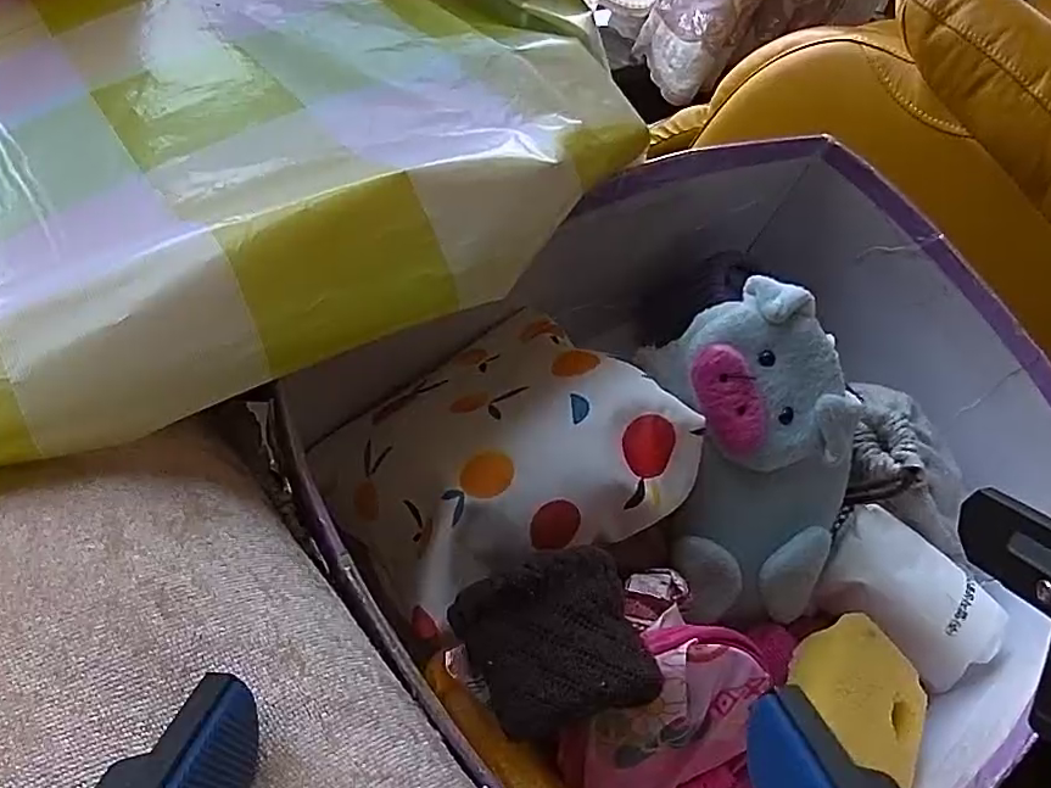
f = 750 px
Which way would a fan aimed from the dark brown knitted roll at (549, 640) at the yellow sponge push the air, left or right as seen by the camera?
Right.

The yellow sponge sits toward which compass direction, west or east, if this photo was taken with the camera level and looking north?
East.

